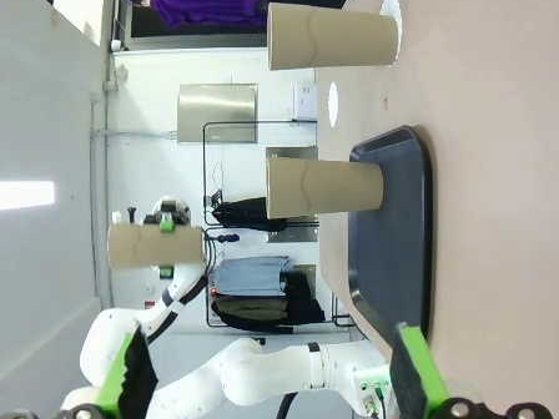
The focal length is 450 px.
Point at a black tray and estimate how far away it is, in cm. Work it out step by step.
Position in the image: (388, 237)
Edges: (390, 132), (390, 343)
Apparent size = 343 - 132 = 211 px
Real size ≈ 26.2 cm
Distance = focal length * real size / apparent size = 450 * 26.2 / 211 = 55.9 cm
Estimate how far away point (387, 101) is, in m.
0.579
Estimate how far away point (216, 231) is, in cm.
427.9
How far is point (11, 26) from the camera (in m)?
2.439
